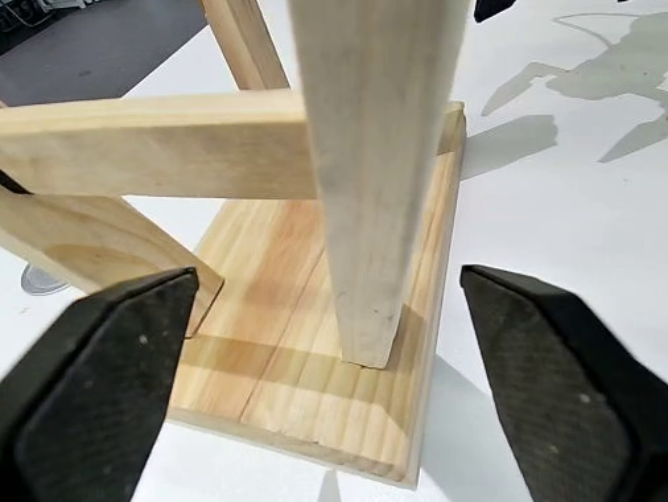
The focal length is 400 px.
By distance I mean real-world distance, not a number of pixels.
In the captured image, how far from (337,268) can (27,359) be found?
0.062 meters

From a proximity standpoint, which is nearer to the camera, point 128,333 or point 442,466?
point 128,333

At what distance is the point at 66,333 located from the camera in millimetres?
64

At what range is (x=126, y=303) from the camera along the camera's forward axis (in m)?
0.072

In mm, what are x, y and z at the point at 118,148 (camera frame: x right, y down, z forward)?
(-53, -25, 102)

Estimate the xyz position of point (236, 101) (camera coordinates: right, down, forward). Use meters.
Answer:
(-0.021, -0.032, 0.088)

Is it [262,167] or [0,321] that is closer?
[262,167]

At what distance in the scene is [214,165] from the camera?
10.0 centimetres

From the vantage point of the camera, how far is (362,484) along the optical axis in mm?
157

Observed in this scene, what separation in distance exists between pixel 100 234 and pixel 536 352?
158 millimetres

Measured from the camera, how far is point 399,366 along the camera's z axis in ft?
0.553

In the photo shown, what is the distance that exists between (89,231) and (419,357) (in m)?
0.141

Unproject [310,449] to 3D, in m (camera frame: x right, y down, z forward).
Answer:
(-0.009, 0.081, 0.161)

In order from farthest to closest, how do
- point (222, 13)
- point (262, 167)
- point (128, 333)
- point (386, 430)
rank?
point (222, 13)
point (386, 430)
point (262, 167)
point (128, 333)

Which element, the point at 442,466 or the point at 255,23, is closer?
the point at 442,466

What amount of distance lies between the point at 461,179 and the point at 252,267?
0.488 feet

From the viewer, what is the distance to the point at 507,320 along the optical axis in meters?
0.076

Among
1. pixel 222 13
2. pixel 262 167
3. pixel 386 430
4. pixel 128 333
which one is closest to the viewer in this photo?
pixel 128 333

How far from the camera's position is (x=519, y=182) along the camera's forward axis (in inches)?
9.90

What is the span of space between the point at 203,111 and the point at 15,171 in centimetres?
8.0

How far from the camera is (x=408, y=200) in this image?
73 mm

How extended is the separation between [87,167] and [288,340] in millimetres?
113

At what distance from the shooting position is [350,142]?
0.064m
